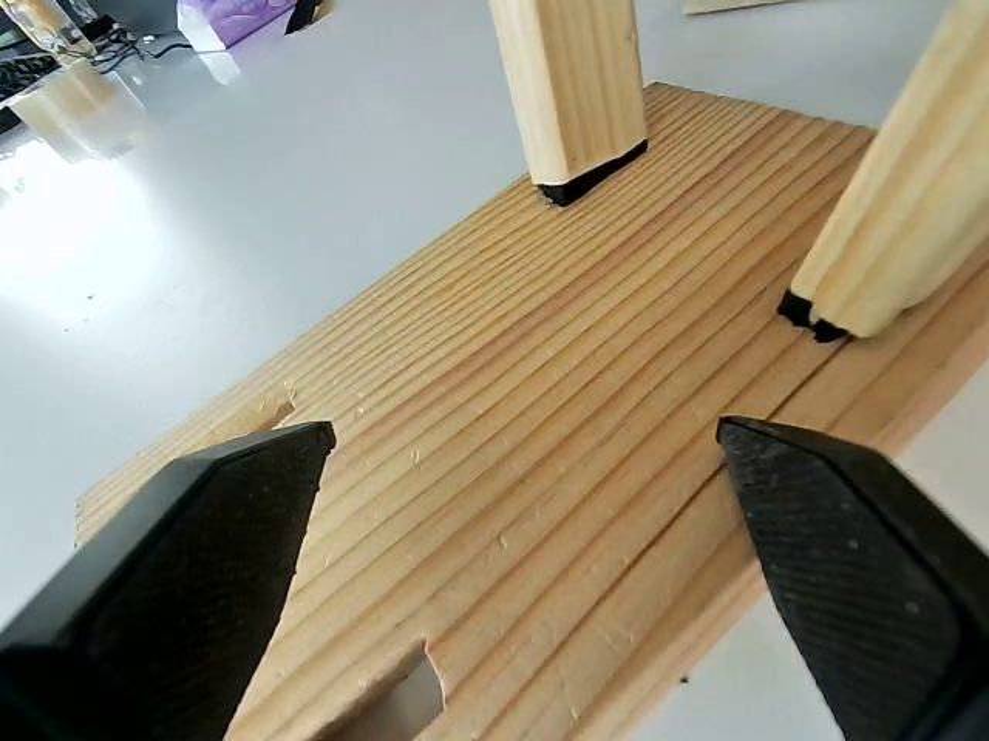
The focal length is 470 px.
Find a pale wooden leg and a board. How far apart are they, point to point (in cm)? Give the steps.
Pale wooden leg: pixel (567, 50), depth ≈ 15.2 cm
Board: pixel (527, 524), depth ≈ 10.9 cm
Difference across the image ≈ 14.3 cm
Depth difference = 15.2 - 10.9 = 4.3 cm
Total distance = √(difference across the image² + depth difference²) = √(14.3² + 4.3²) = 14.9 cm
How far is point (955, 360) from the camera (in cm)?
10.3
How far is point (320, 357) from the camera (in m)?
0.174
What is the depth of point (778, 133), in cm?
16.6
